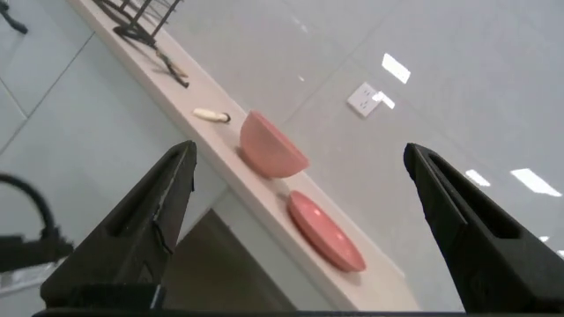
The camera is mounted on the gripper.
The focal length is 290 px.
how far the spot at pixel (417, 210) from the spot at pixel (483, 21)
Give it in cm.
60.2
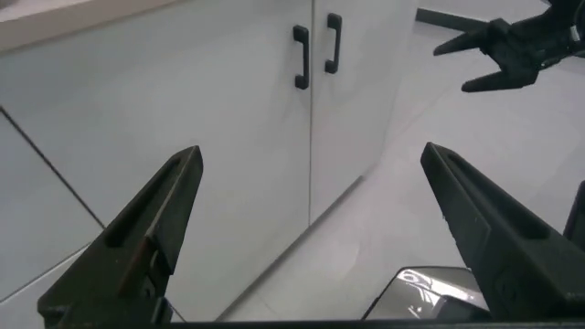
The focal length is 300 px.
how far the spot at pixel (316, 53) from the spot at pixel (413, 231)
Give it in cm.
70.5
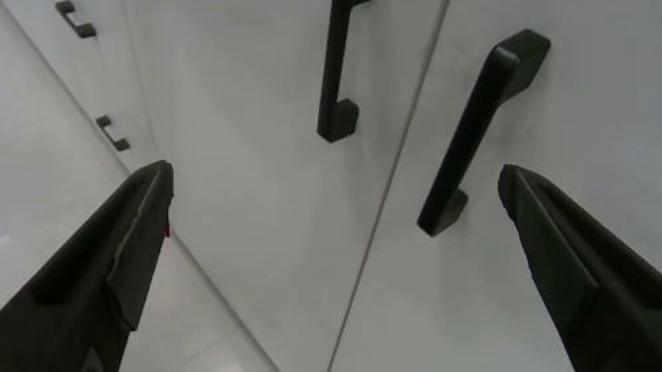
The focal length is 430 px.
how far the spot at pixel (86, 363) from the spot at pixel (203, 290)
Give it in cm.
79.8
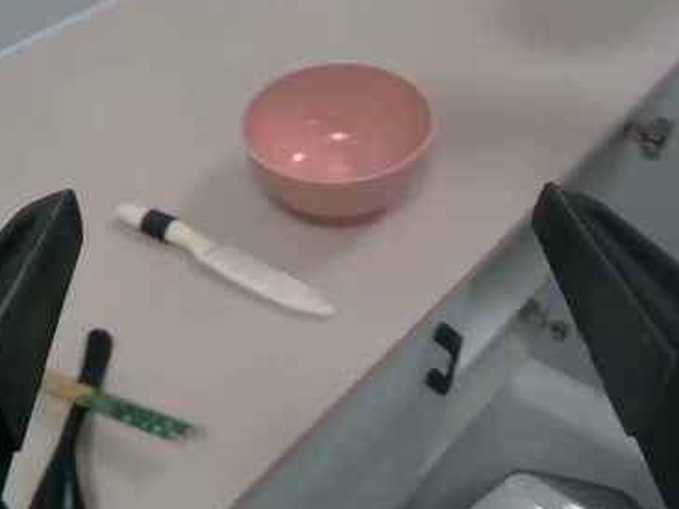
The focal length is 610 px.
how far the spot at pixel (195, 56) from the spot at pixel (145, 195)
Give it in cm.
24.0
